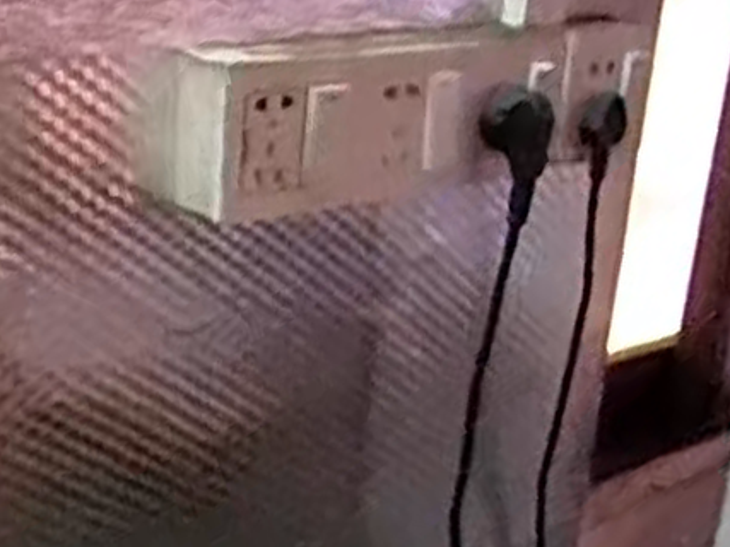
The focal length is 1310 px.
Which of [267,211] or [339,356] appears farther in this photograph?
[339,356]

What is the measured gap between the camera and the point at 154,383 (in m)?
0.750

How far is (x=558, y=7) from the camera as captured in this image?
0.875m

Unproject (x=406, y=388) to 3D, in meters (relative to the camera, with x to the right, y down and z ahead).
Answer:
(0.028, 0.079, 0.903)

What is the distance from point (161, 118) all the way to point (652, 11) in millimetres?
402

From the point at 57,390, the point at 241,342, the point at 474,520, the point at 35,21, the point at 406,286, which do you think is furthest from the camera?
the point at 474,520

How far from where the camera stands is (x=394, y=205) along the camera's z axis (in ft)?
2.668

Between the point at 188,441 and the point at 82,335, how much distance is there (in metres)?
0.121

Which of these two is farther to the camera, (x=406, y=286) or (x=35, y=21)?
(x=406, y=286)

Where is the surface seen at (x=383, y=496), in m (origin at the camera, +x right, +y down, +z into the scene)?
(0.013, 0.158, 0.927)

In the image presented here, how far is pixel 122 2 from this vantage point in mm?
661

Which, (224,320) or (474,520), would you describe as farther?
(474,520)

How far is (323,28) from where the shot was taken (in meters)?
0.757

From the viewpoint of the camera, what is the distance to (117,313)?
713 mm

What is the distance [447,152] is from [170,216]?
178 millimetres

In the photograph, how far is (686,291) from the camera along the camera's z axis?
122.0cm

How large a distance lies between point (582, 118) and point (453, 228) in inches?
4.58

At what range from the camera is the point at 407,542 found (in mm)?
940

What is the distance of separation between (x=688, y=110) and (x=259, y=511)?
60.7 cm

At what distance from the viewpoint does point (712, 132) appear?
1.173 m

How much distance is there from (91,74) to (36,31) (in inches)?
1.51

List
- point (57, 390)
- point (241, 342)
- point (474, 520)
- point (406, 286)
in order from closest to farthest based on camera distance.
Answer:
point (57, 390)
point (241, 342)
point (406, 286)
point (474, 520)

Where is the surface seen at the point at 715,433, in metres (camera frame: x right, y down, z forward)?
(0.290, 0.132, 1.095)
